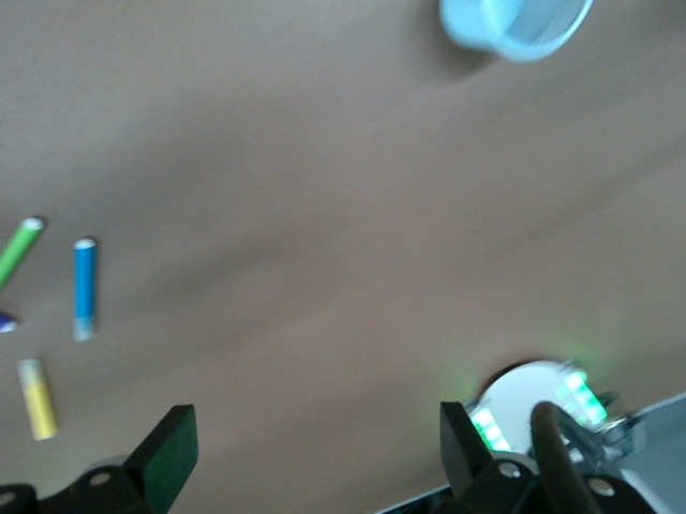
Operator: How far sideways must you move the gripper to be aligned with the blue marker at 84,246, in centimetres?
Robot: 26.5 centimetres to the left
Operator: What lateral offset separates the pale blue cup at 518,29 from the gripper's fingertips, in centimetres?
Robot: 17.2 centimetres to the right
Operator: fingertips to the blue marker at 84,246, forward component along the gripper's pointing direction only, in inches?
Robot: 11.2 inches
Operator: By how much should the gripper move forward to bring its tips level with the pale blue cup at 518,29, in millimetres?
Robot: 243 millimetres
